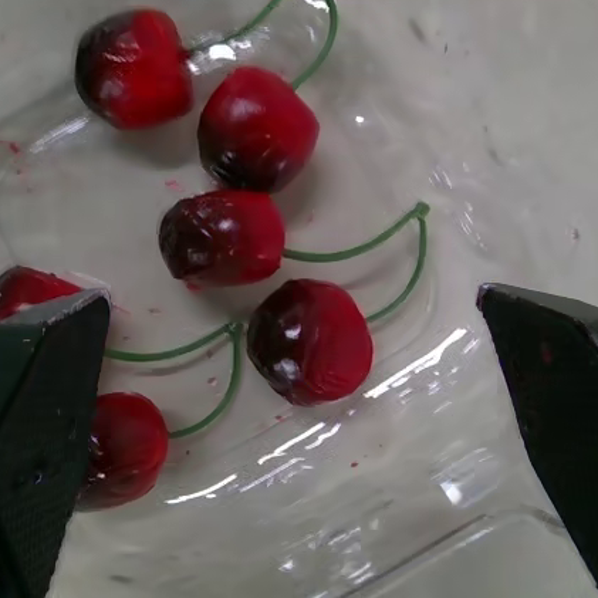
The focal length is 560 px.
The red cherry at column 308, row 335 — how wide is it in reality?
1.1 inches wide.
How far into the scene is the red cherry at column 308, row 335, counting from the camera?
I'd estimate 5.3 inches.
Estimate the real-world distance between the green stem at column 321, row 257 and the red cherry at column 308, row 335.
Approximately 1.2 inches.
